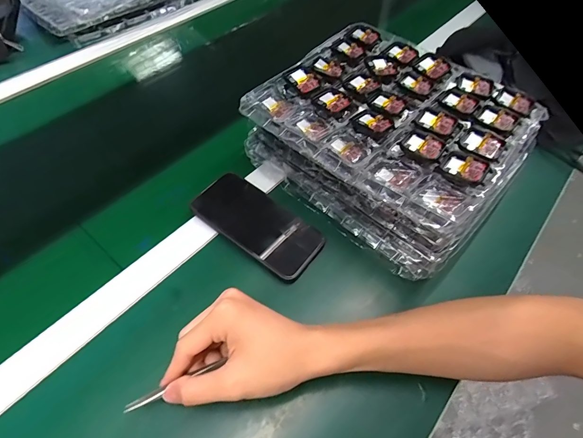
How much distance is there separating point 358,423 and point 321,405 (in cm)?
3.6

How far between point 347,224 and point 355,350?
0.152 meters

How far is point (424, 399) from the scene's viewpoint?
0.331 metres

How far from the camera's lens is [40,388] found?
1.055 feet

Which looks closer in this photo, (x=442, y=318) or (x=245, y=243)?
(x=442, y=318)

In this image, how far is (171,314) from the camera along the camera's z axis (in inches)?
14.99

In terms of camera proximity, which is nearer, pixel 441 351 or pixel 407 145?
pixel 441 351

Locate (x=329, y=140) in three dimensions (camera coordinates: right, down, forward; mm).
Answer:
(43, -88, 398)

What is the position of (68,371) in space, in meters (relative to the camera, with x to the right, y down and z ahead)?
(-0.209, 0.142, 0.331)

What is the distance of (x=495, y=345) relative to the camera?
1.011 feet

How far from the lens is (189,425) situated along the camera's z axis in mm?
310

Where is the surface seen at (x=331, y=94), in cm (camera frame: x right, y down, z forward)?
(4.9, -15.2, 43.4)

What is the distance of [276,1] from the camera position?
1040mm

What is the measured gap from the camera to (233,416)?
1.047 feet

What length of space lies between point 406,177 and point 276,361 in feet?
0.708

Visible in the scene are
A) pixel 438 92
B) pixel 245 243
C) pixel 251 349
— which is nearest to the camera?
pixel 251 349

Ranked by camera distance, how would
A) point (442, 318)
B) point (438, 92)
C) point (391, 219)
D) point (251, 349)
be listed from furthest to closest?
1. point (438, 92)
2. point (391, 219)
3. point (442, 318)
4. point (251, 349)

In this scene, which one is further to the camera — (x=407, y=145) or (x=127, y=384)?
(x=407, y=145)

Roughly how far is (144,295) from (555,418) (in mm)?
1099

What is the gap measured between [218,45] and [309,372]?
894 mm

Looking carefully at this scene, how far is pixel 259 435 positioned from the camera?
31.0 cm

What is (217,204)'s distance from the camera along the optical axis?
44.0 centimetres

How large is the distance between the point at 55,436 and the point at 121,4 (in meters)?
0.719
